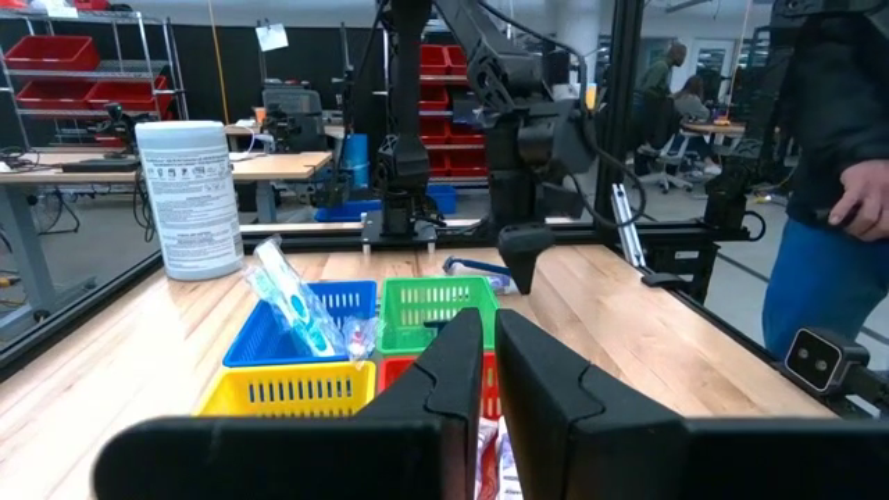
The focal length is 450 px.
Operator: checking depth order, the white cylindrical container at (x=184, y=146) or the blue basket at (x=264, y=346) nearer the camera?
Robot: The blue basket is closer.
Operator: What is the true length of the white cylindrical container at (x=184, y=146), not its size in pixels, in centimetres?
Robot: 21.2 cm or so.
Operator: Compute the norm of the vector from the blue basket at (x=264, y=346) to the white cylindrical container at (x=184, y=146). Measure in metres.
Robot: Straight line: 0.339 m.
